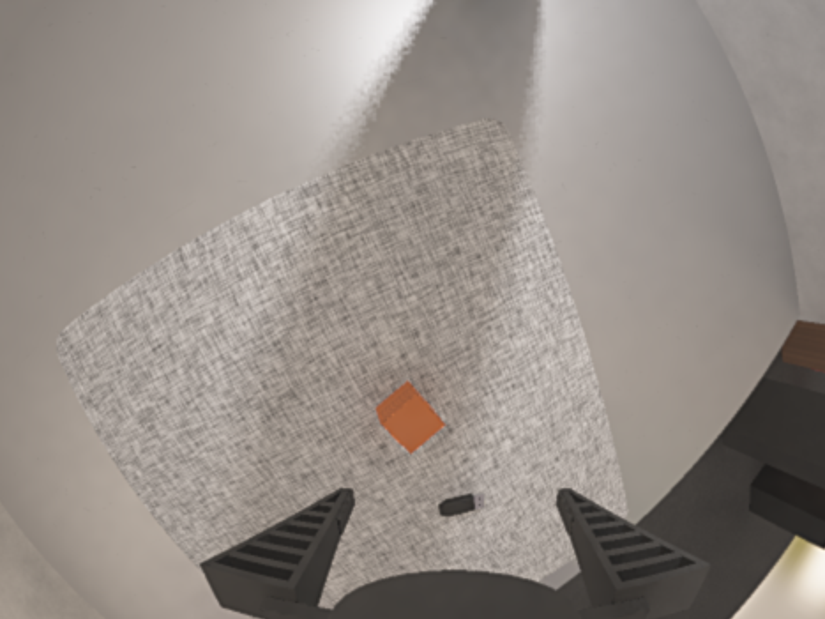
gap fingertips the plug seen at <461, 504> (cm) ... 13.9
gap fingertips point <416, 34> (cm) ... 30.0
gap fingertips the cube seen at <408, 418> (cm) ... 8.3
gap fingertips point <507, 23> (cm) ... 33.8
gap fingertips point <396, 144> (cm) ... 21.6
